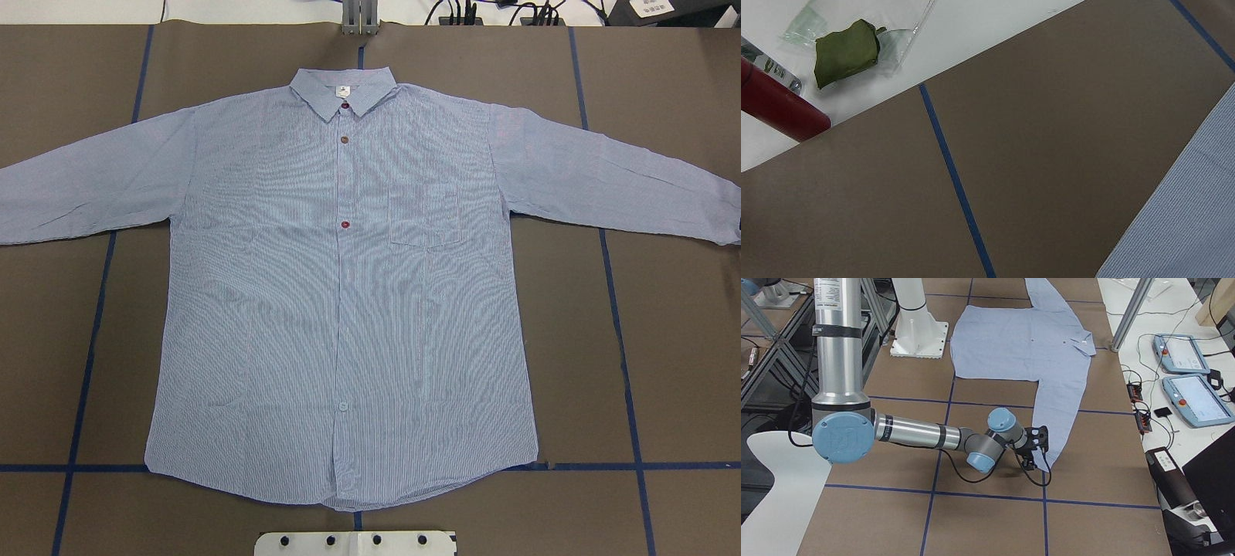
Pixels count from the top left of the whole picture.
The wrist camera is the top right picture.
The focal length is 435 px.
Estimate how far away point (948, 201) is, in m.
0.572
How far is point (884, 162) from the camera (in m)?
0.618
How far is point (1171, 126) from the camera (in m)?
0.566
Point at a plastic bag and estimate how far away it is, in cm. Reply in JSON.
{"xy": [872, 0], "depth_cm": 93.2}
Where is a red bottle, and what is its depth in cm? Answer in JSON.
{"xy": [774, 107], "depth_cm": 67.3}
